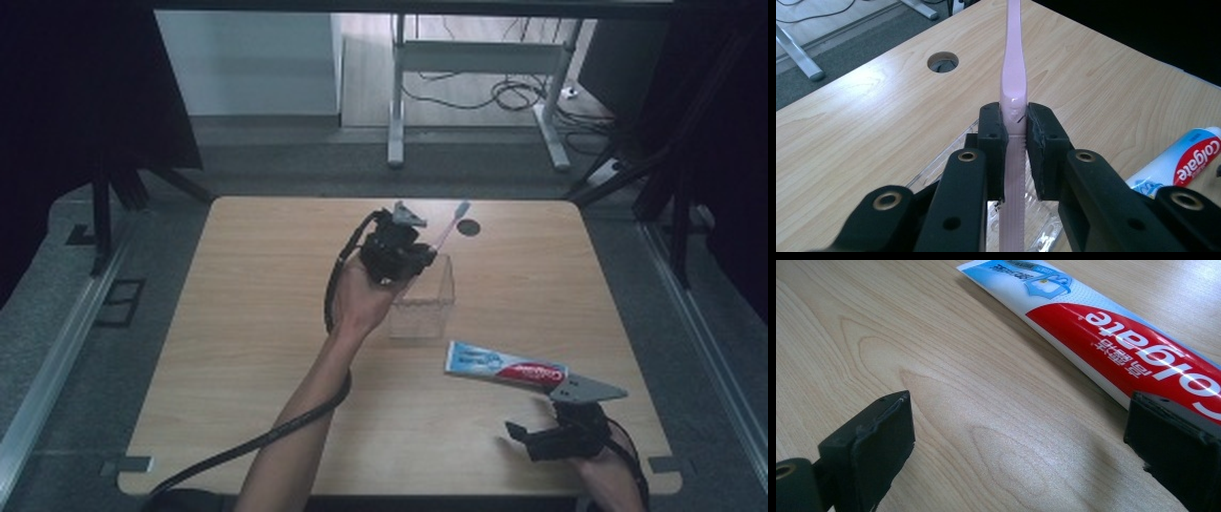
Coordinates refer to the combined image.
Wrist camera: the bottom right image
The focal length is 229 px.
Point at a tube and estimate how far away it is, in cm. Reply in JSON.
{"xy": [1122, 349], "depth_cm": 10.2}
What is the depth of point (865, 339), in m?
0.151
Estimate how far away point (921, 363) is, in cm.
14.0
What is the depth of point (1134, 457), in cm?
10.8
